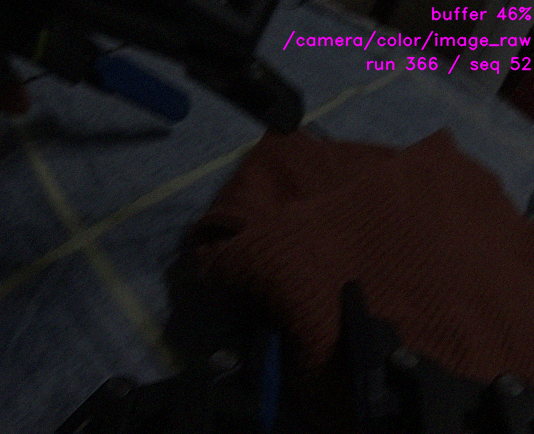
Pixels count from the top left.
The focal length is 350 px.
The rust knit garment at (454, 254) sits 13.7 centimetres from the camera.
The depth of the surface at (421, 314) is 11.4 centimetres.
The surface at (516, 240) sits 16.0 centimetres from the camera.
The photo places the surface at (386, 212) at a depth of 14.3 centimetres.
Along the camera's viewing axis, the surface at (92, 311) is 10.7 centimetres out.
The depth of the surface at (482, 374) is 10.0 centimetres.
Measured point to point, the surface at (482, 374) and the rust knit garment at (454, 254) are 5.6 centimetres apart.
